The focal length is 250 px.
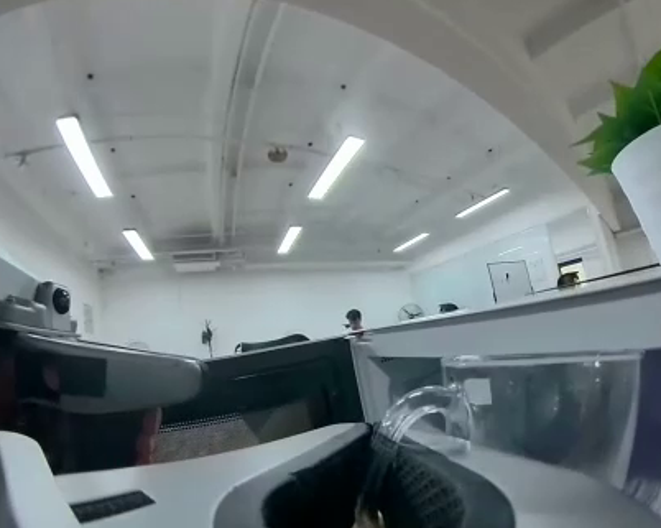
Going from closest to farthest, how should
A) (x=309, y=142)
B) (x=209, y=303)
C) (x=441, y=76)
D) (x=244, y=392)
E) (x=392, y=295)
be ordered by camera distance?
(x=244, y=392), (x=441, y=76), (x=309, y=142), (x=209, y=303), (x=392, y=295)

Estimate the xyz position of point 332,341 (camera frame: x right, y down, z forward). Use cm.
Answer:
(0.2, 8.8, 27.6)

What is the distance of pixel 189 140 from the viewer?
10.296ft

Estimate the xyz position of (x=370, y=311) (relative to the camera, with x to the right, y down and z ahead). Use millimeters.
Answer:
(1135, 1354, 6914)

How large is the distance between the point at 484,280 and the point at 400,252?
2539mm

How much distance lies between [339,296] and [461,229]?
386.6 centimetres

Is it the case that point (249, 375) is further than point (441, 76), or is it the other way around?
point (441, 76)

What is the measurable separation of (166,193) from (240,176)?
4.297 ft

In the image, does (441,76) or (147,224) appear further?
(147,224)

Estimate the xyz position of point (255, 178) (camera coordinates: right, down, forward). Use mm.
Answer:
(-1314, -1496, 4311)

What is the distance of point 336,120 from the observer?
339.5 cm

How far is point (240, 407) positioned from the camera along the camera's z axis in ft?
0.77

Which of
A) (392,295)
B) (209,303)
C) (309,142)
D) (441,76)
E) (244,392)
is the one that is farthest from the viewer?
(392,295)

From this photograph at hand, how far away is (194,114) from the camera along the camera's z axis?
8.966ft

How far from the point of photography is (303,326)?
20.790 feet

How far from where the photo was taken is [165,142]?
9.921ft

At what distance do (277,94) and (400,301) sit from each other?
6113 millimetres

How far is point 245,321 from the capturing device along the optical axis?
6023 mm

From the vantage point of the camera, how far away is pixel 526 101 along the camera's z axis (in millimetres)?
1272

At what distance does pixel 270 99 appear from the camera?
2881 mm

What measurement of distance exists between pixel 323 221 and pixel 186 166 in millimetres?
3395

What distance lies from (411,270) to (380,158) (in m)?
4.17

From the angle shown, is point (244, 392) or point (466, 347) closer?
point (466, 347)
